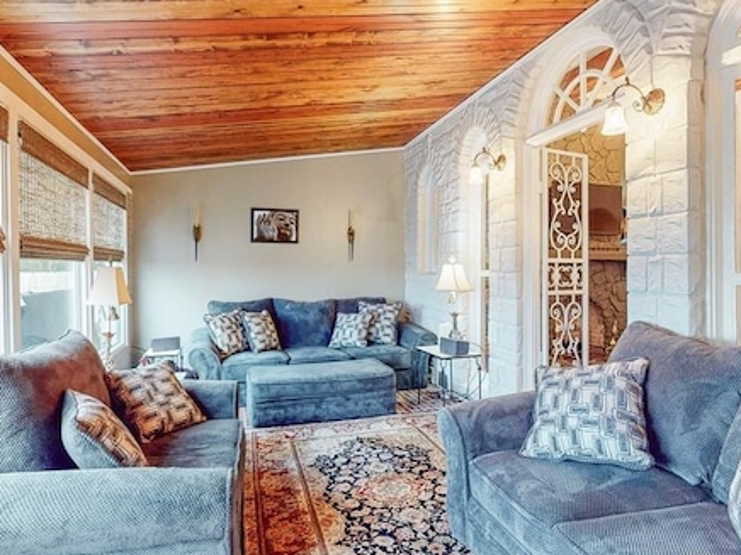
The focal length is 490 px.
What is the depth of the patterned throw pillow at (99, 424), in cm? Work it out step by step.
Edge pixels: (63, 446), (140, 446)
Real size ≈ 27.3 cm
Size in pixels = 140 - 63 = 77 px
Depth = focal length × real size / size in pixels = 490 × 27.3 / 77 = 173.7 cm
